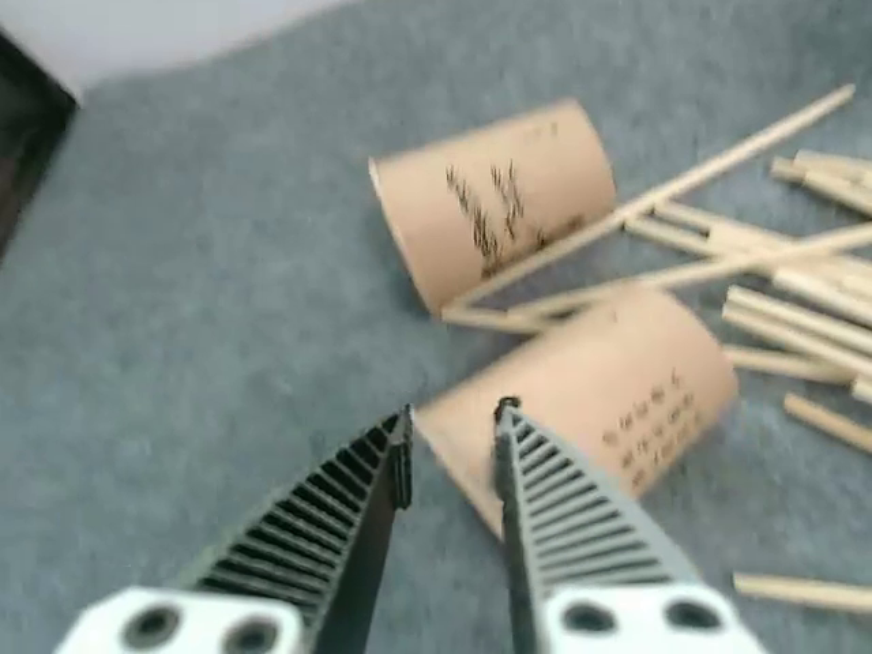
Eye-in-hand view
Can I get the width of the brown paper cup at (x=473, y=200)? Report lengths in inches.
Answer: 2.1
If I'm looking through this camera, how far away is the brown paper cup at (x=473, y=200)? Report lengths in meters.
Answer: 0.234
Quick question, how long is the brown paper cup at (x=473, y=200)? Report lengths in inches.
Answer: 3.4
